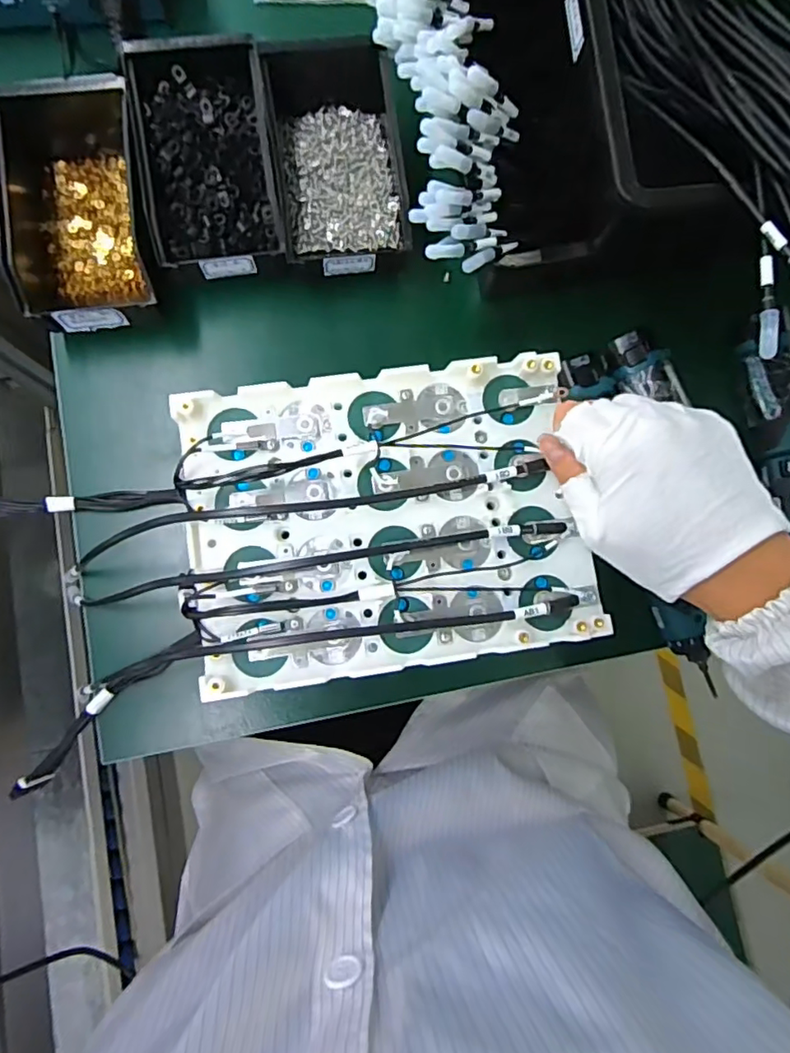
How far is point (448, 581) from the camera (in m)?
0.321
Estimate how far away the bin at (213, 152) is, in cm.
46.5
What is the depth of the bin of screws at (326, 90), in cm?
47.4
